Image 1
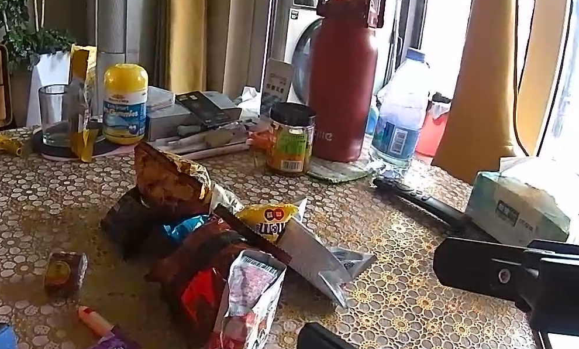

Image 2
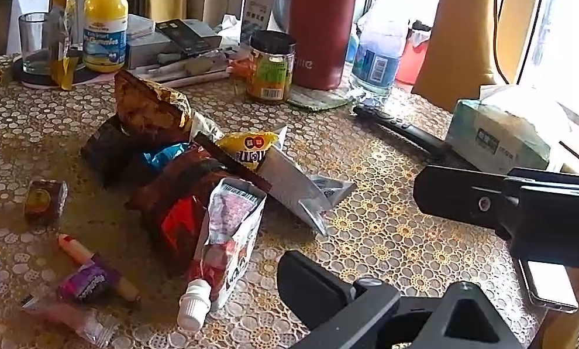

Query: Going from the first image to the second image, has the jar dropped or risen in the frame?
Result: Risen
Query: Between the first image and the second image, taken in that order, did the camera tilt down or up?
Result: Down
